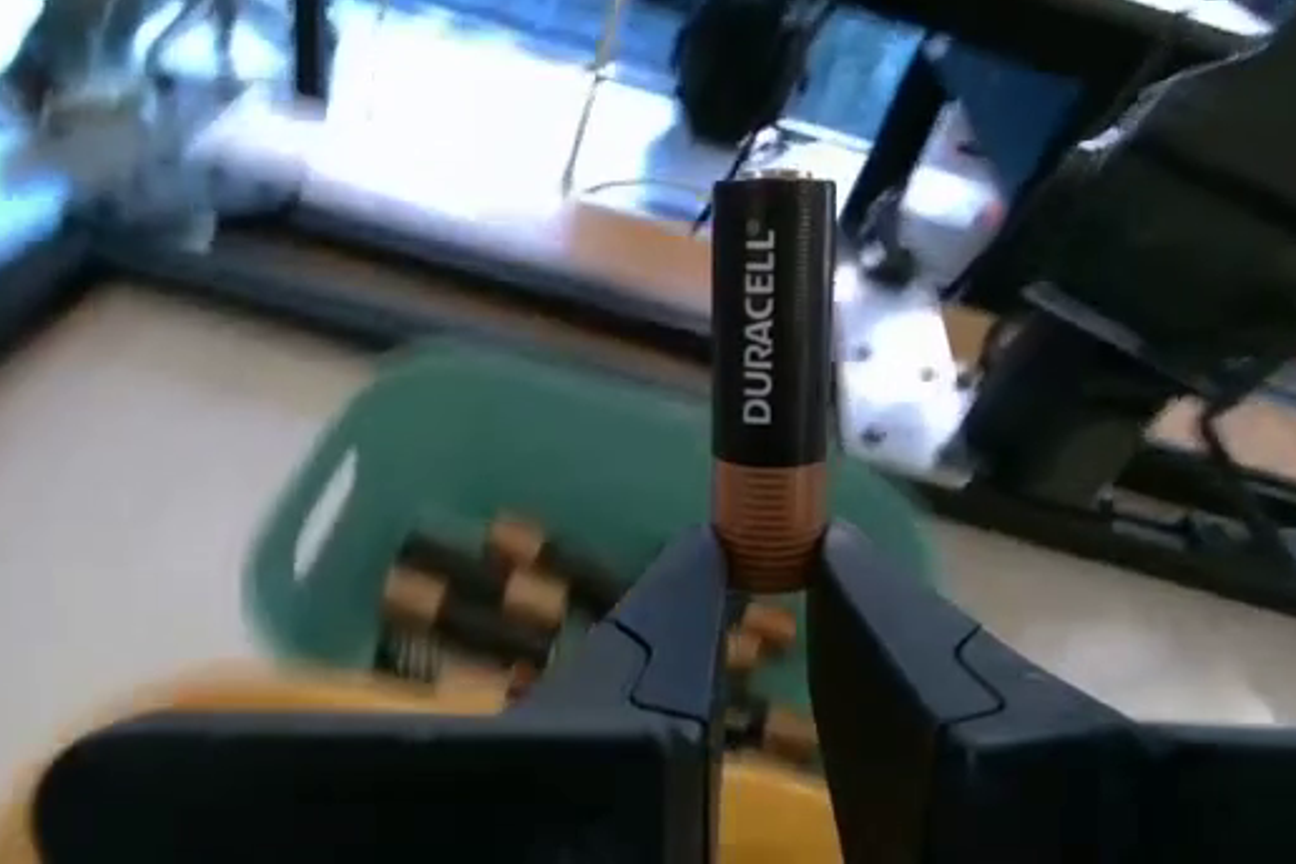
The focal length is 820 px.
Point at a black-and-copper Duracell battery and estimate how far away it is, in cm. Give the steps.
Position in the image: (774, 207)
Opposite edges: (772, 172), (772, 591)
Size in the image = 591 − 172 = 419 px
Actual size ≈ 4.8 cm
Depth = focal length × actual size ÷ size in the image = 820 × 4.8 ÷ 419 = 9.4 cm
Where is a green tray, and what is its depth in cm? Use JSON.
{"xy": [486, 433], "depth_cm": 23.6}
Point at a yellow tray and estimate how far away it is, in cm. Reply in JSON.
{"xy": [774, 802], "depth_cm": 16.2}
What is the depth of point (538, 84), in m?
2.44
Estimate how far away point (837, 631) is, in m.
0.08
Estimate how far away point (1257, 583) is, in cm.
32.4
